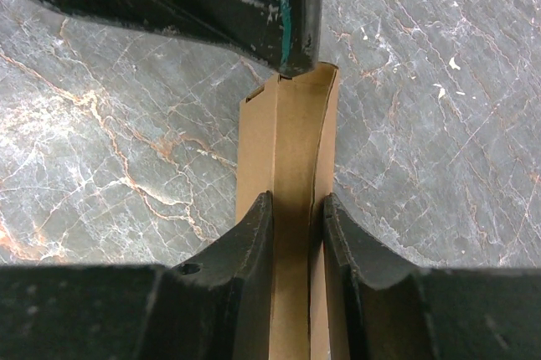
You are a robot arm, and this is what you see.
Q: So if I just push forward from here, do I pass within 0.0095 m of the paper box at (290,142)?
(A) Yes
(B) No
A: (B)
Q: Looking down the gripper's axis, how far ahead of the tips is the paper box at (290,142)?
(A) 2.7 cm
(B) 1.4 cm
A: (B)
